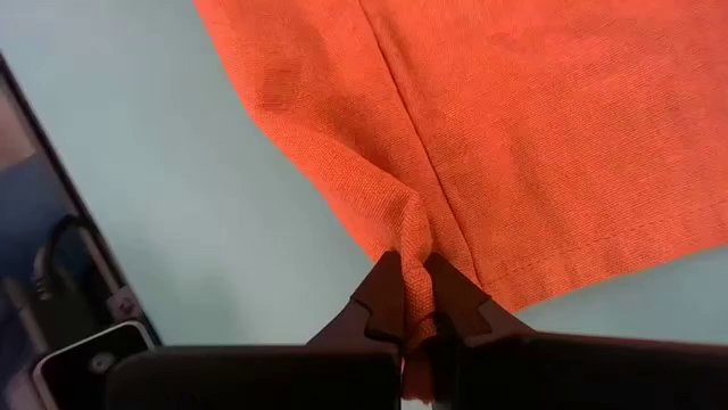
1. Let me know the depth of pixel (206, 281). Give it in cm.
I'd say 17.7 cm.
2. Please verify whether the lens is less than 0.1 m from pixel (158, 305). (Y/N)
N
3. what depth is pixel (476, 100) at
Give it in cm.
The depth is 12.1 cm.
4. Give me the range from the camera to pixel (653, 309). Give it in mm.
Looks like 111 mm.
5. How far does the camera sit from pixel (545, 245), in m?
Roughly 0.114 m.
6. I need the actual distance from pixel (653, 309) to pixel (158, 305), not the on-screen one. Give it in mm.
Around 211 mm.
